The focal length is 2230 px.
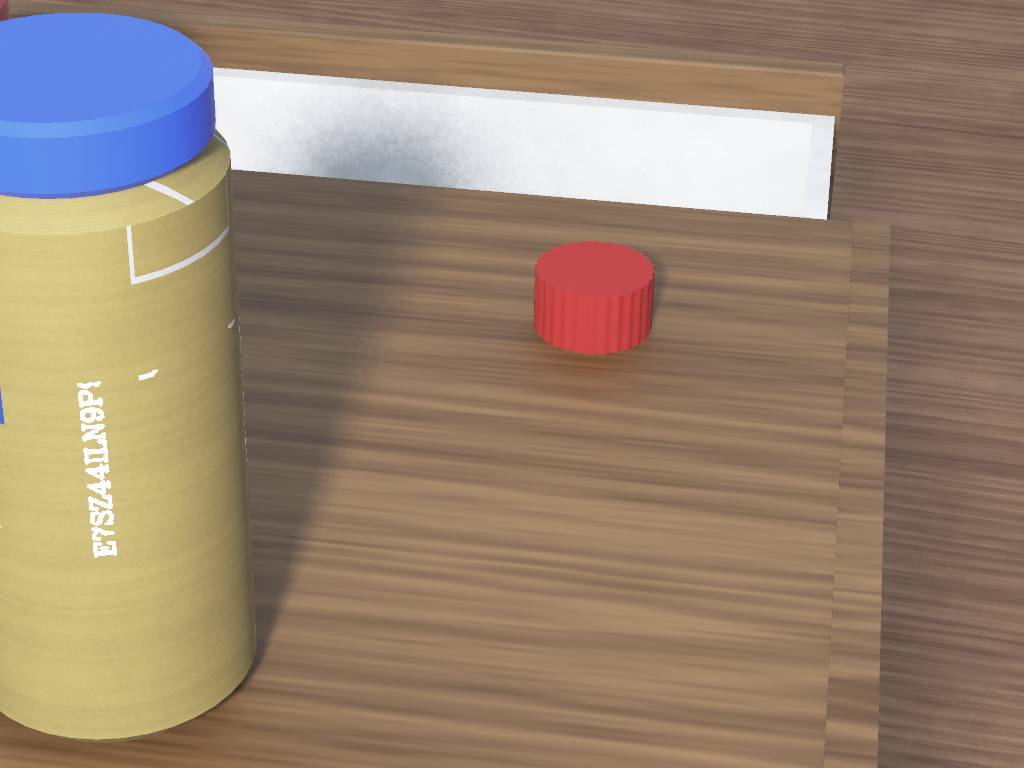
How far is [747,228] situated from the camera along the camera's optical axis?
68.0 cm

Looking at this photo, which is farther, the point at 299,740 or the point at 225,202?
the point at 299,740

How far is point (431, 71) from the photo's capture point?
84.1cm

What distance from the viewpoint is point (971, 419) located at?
1.400 metres

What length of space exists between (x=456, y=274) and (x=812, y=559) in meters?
0.166

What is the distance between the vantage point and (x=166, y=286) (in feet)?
1.366

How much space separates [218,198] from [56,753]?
12.8 centimetres

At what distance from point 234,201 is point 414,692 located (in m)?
0.247

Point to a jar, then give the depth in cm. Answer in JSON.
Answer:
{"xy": [118, 384], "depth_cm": 42.1}

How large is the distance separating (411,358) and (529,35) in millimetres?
1351

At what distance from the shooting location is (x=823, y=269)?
2.160 ft

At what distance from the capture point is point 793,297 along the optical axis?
64.3 centimetres

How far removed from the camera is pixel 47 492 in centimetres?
43.1

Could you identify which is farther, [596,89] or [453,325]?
[596,89]

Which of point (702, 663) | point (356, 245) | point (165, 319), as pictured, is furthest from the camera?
point (356, 245)

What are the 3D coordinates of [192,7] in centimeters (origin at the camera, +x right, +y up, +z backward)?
(-28.3, 33.3, -197.0)

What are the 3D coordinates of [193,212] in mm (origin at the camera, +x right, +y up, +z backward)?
(-59, 32, -415)

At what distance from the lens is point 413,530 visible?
21.25 inches
